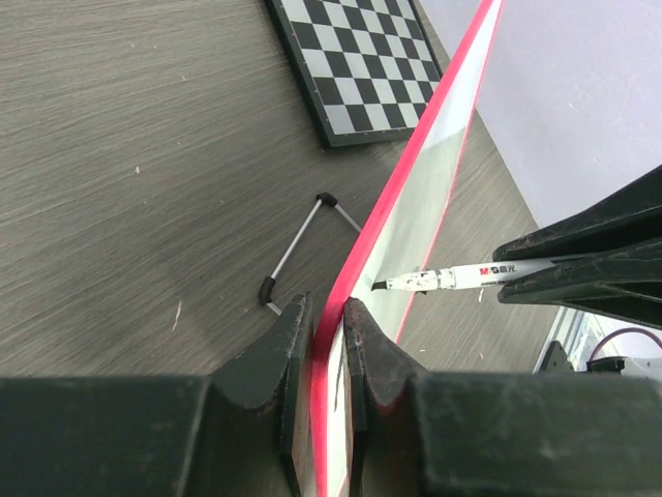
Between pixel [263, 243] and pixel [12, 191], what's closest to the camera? pixel [12, 191]
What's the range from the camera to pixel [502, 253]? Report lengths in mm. 195
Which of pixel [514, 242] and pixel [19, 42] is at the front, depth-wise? pixel [514, 242]
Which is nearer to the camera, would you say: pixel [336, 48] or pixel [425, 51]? pixel [336, 48]
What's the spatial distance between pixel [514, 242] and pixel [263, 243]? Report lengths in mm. 272
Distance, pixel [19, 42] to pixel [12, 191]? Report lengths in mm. 120
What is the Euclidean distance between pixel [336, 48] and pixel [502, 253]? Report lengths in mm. 446
